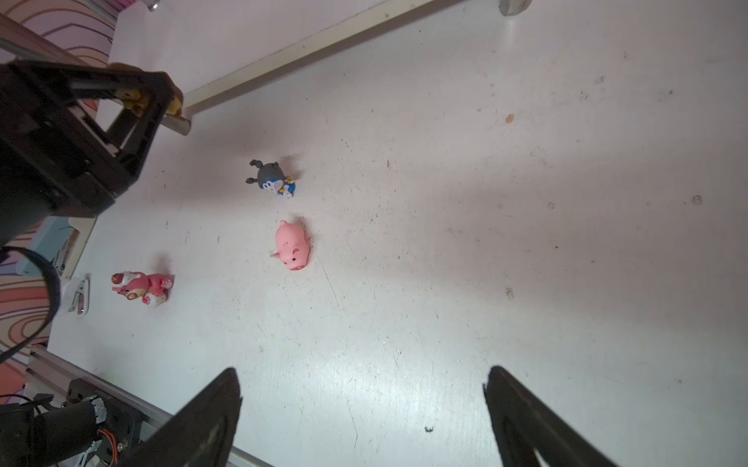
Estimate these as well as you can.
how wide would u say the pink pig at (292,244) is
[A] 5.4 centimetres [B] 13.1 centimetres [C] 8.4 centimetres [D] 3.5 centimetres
D
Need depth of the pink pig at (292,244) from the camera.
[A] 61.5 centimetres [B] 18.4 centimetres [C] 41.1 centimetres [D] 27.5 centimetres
D
